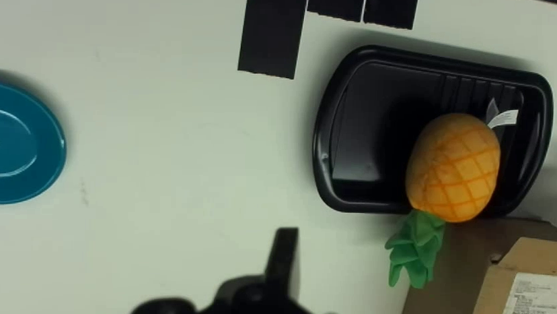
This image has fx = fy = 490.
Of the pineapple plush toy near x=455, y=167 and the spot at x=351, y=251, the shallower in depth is the pineapple plush toy near x=455, y=167.
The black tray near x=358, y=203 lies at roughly 47 centimeters from the camera.
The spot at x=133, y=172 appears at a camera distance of 44 centimeters.
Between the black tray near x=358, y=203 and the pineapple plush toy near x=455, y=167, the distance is 10 centimeters.
